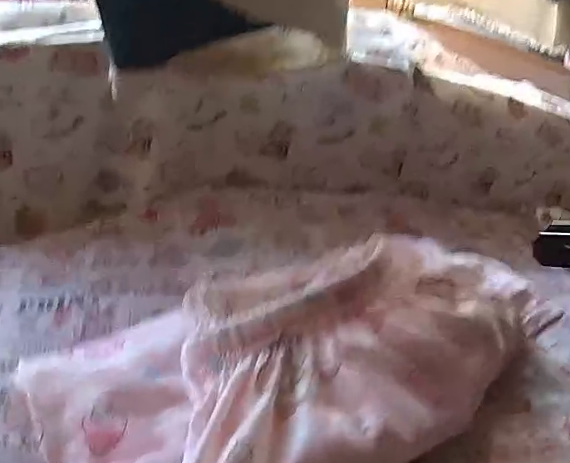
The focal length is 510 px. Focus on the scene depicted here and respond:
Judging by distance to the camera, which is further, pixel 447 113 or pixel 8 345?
pixel 447 113

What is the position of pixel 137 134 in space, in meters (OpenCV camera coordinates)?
(-0.125, -0.089, 0.434)

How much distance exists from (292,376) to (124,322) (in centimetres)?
12.5

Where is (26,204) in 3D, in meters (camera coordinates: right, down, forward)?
(-0.232, -0.034, 0.428)

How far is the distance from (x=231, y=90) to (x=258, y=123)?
0.041m

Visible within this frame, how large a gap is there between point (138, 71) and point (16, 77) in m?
0.127

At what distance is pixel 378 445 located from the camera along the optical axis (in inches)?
6.97

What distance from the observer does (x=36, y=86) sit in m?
0.390

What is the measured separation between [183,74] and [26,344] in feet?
0.731

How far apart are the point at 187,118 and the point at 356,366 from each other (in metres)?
0.304

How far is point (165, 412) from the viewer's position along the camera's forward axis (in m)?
0.189

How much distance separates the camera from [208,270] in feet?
1.133

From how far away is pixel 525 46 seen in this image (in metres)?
0.673

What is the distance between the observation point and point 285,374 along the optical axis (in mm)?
196

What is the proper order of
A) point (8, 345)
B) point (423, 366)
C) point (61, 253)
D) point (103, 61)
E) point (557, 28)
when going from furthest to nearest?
point (557, 28), point (103, 61), point (61, 253), point (8, 345), point (423, 366)

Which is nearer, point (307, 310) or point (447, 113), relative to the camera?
point (307, 310)

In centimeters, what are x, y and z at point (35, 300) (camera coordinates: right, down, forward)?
(-15.2, 3.8, 28.6)

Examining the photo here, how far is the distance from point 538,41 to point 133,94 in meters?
0.398

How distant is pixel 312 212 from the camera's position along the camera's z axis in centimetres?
46.3

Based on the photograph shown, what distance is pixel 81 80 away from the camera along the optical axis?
15.80 inches

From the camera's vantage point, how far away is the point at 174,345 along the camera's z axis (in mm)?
221

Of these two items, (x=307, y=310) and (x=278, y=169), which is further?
(x=278, y=169)

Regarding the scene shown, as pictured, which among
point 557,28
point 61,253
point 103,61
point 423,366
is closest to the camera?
point 423,366
